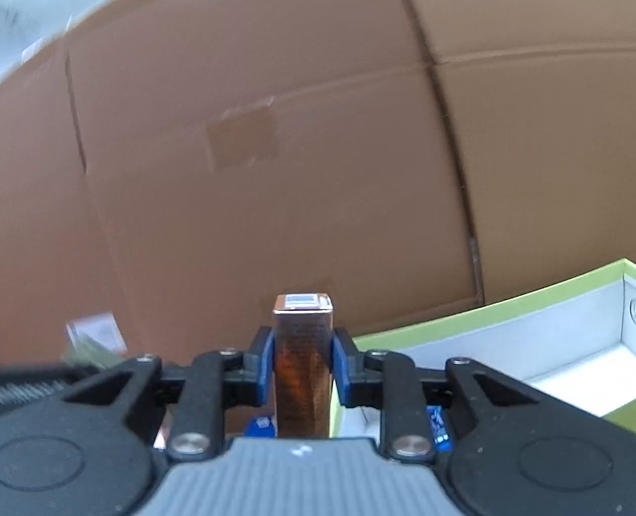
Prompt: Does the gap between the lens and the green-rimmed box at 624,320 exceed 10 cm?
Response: Yes.

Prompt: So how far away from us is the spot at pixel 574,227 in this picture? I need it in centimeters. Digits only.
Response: 32

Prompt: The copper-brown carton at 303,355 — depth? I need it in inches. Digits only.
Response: 5

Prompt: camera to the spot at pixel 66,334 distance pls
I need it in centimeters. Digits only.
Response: 38

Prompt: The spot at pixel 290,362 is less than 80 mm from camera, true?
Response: No.

